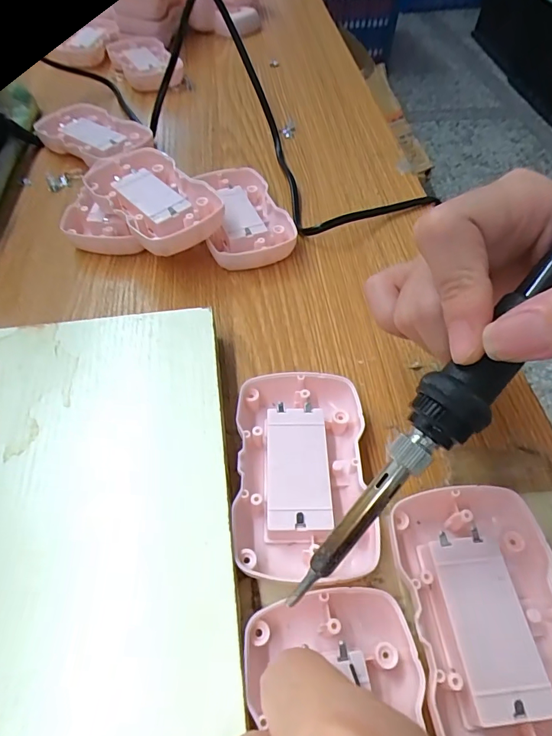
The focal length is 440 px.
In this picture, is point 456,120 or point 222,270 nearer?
point 222,270

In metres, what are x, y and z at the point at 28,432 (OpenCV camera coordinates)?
(-0.103, 0.027, 0.180)

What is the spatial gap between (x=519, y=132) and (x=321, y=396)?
8.135 ft

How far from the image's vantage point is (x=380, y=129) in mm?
385

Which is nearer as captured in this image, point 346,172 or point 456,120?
point 346,172

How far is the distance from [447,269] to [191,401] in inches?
4.53

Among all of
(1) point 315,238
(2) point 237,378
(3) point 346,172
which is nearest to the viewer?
(2) point 237,378

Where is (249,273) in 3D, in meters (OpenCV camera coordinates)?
(-0.016, -0.059, 0.269)

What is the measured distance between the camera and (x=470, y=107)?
2.262 m

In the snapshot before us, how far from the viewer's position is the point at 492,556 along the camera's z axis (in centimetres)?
15.7

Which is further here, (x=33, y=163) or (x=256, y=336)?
(x=33, y=163)

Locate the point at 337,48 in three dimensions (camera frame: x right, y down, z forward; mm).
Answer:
(71, -367, 499)

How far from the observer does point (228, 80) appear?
431mm

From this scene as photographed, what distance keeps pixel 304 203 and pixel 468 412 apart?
0.231 meters

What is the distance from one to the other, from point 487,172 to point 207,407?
6.882ft

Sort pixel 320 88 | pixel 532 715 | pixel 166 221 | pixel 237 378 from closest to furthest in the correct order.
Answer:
pixel 532 715 → pixel 237 378 → pixel 166 221 → pixel 320 88

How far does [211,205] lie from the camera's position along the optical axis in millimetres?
260

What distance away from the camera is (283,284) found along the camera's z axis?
0.867ft

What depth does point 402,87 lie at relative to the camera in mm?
2317

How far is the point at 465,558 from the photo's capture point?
15.6 cm

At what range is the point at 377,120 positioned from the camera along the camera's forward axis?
0.395 m

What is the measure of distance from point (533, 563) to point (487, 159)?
2147 mm

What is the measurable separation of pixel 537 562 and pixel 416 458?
2.84 inches
